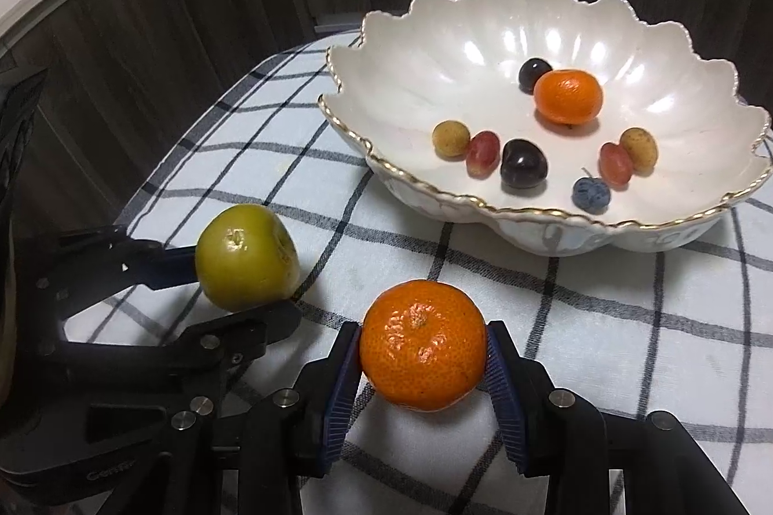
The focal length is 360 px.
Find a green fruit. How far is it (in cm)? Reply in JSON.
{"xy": [245, 252], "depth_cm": 12.7}
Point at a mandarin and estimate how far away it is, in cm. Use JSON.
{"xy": [422, 336], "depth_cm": 10.3}
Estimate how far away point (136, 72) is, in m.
0.55
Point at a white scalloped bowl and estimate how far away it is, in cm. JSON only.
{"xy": [448, 59], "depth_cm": 27.3}
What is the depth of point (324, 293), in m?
0.18
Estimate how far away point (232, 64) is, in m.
0.75
